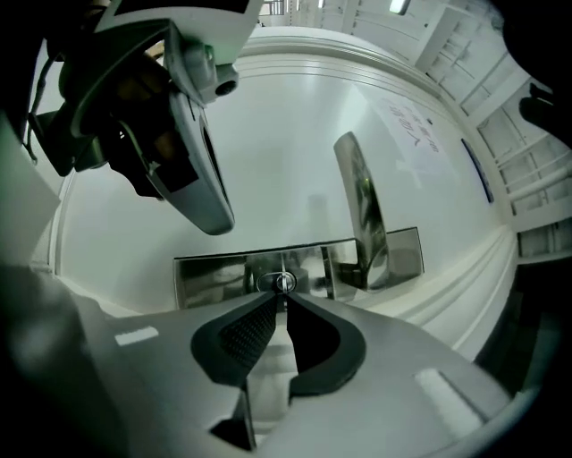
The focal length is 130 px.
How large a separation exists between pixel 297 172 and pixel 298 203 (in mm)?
44

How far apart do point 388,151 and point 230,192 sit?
0.266m

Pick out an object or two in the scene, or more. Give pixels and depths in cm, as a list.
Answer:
- lever handle (362, 215): 9.3 cm
- round lock cylinder (281, 283): 13.6 cm
- steel lock plate (215, 276): 13.4 cm

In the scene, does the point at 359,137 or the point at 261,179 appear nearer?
the point at 261,179

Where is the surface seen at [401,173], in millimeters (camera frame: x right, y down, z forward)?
(197, -89, 176)

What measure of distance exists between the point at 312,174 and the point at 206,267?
0.169 m

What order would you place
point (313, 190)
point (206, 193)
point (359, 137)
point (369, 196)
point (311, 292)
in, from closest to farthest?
point (206, 193)
point (369, 196)
point (311, 292)
point (313, 190)
point (359, 137)

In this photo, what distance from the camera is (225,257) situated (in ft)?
0.457

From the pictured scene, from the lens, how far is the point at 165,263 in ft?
0.448

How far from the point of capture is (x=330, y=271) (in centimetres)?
13.1

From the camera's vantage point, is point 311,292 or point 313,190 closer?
point 311,292

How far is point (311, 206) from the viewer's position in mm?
158

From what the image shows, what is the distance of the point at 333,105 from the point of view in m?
0.209

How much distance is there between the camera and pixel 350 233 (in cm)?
15.4

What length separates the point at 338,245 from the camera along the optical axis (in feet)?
0.455

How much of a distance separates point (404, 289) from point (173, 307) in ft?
0.963

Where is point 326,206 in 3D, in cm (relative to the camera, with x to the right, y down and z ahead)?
(5.1, -2.4, 15.9)

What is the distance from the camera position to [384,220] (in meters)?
0.158
